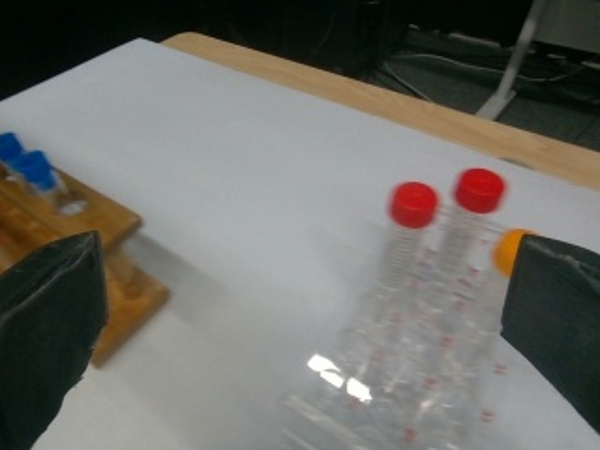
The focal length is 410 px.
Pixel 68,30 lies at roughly 1008 millimetres from the camera.
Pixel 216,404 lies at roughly 240 millimetres from the camera.
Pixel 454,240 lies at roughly 212 millimetres from the camera.
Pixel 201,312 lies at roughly 284 millimetres from the camera.
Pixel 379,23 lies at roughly 1591 millimetres from the camera.
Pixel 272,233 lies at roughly 337 millimetres from the camera.
